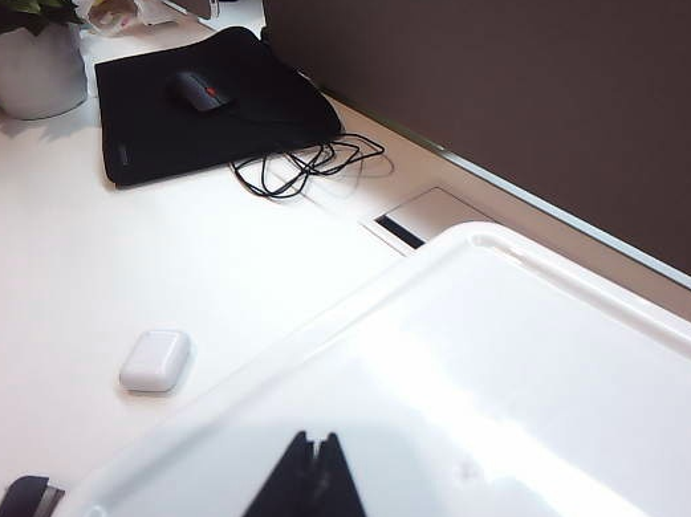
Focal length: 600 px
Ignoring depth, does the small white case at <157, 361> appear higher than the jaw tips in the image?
yes
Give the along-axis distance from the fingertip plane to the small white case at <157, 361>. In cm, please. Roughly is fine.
28 cm
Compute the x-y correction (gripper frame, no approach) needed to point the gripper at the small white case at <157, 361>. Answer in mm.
left 168 mm, down 259 mm
